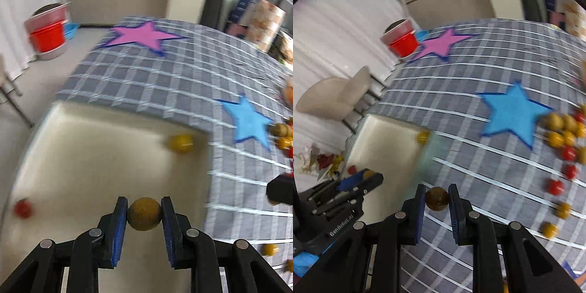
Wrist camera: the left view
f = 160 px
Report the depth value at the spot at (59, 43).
113.0 cm

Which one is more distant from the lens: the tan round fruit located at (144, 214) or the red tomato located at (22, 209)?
the red tomato

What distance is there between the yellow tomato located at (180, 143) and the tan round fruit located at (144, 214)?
11.4 cm

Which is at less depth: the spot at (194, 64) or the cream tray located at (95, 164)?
the cream tray located at (95, 164)

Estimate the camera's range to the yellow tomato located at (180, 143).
19.9 cm

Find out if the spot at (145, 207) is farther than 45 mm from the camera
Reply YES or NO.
YES

